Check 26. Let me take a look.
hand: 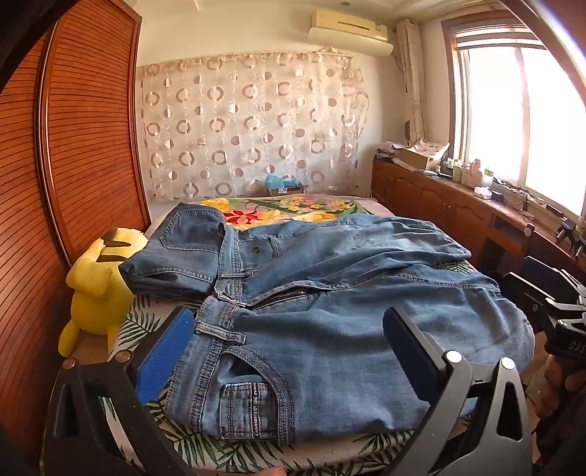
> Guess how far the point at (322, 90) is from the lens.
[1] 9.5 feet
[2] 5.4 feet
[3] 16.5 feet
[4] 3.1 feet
2
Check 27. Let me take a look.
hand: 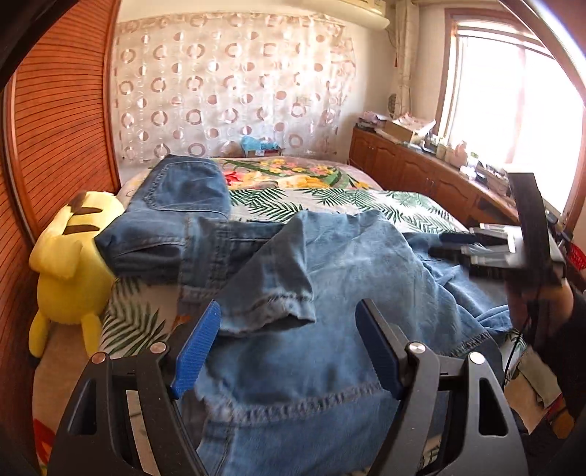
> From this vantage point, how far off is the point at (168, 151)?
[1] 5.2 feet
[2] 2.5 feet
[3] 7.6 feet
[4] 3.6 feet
1
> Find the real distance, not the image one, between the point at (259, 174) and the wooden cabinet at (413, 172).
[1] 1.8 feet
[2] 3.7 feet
2
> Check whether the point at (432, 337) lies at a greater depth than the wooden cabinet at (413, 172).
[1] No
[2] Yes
1
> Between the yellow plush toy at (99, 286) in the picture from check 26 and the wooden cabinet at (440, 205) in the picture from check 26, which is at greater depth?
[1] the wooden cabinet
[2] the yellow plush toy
1
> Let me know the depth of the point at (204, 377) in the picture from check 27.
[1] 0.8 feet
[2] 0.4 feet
2
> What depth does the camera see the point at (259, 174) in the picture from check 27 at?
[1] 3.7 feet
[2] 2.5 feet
1
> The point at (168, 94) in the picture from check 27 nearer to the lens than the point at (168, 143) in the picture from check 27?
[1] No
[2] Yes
2
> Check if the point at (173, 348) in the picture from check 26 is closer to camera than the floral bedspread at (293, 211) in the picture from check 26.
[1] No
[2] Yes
2
